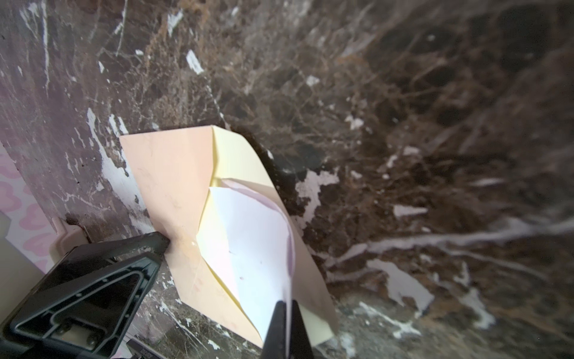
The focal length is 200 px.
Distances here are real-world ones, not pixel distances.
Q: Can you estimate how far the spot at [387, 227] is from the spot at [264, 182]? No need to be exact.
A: Approx. 6 cm
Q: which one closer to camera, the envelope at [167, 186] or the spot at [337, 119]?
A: The spot at [337, 119]
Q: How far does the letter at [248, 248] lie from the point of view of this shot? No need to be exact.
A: Approx. 12 cm
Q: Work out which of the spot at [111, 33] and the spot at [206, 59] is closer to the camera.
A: The spot at [206, 59]
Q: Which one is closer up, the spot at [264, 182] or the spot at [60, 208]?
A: The spot at [264, 182]
